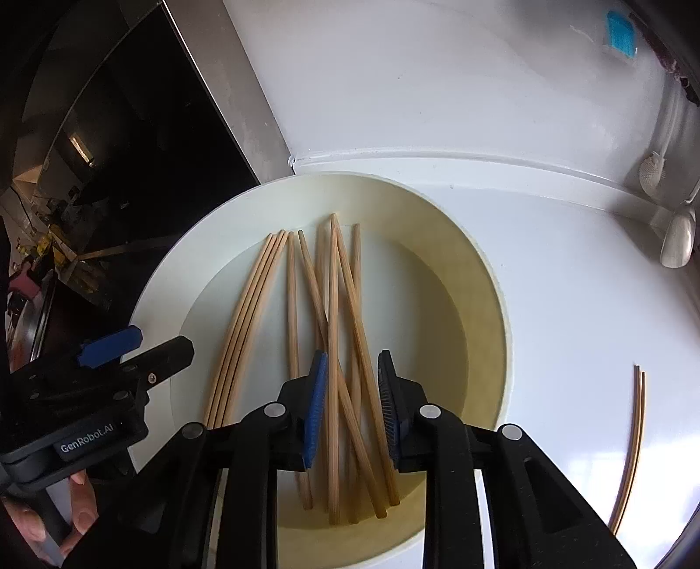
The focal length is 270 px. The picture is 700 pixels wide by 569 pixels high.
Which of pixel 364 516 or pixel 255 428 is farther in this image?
pixel 364 516

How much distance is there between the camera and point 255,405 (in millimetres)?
181

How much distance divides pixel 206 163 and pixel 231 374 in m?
0.207

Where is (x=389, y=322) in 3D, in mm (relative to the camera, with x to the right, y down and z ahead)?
(27, 18, 192)

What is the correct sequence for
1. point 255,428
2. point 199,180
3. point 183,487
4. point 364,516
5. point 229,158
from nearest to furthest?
point 183,487 → point 255,428 → point 364,516 → point 229,158 → point 199,180

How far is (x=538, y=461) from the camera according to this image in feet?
0.163

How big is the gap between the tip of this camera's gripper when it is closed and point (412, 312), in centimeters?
8.1

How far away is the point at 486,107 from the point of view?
0.636 feet

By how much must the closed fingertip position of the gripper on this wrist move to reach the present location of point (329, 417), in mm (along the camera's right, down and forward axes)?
(-15, 39, 29)

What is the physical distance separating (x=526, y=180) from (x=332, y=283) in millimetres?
254

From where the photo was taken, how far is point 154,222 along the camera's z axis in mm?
322

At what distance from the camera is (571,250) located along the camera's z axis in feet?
0.695

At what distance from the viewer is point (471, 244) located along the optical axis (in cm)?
14.3

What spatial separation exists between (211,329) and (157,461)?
18.9 cm

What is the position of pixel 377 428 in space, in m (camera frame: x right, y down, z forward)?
(0.016, 0.081, 0.154)

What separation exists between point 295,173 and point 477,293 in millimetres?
268

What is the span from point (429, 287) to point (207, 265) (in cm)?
21.2

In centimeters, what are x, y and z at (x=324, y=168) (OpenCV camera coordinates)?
(-3.3, -15.7, 30.2)

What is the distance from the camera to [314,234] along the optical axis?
246 mm

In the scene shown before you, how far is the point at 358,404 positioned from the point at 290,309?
3.63 inches

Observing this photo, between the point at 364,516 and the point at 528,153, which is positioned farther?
the point at 528,153

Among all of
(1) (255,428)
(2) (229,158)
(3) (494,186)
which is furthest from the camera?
(3) (494,186)

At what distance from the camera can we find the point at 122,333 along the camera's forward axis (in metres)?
0.144

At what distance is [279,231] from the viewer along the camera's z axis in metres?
0.257

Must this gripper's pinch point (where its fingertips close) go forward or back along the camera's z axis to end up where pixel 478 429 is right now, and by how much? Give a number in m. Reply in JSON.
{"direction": "back", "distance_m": 0.057}

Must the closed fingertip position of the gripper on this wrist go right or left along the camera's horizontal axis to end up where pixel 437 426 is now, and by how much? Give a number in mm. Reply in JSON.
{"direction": "right", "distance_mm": 23}

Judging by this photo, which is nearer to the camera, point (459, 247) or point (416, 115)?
point (459, 247)
